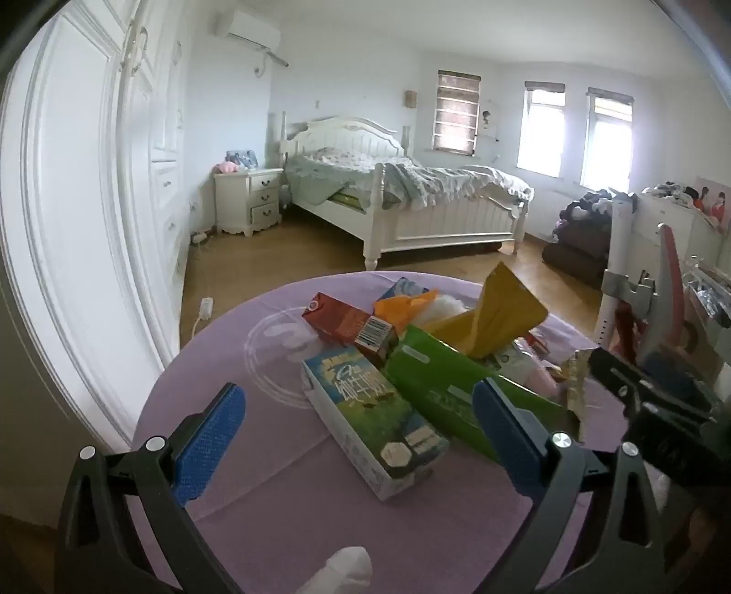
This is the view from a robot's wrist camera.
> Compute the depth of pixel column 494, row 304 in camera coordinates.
0.7 ft
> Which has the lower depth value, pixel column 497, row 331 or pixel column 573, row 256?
pixel column 497, row 331
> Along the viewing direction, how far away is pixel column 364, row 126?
10.4 ft
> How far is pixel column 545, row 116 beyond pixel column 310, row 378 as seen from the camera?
7.5 ft
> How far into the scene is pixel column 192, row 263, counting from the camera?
6.0 ft
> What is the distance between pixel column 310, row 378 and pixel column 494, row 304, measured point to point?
0.5 ft
